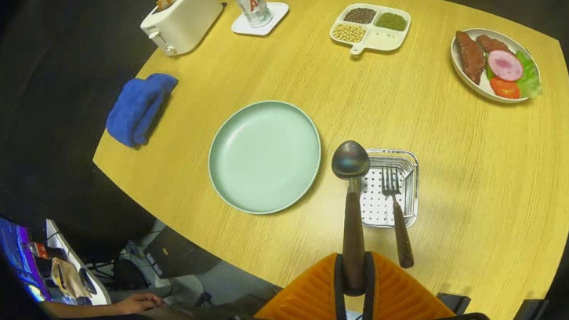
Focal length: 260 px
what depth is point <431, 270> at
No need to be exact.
Its depth is about 30 centimetres.

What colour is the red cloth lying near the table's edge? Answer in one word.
Blue

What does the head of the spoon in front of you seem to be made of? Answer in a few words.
Shiny metal

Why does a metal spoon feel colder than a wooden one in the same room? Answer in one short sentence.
Metal conducts heat away from the skin faster than wood does.

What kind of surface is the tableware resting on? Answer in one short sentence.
It is resting on a light wooden tabletop with a curved edge.

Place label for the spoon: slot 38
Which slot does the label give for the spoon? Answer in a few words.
Slot 38

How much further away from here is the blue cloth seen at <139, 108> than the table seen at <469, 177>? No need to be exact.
20 centimetres behind.

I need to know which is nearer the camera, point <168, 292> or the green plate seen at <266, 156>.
I'd say the green plate seen at <266, 156>.

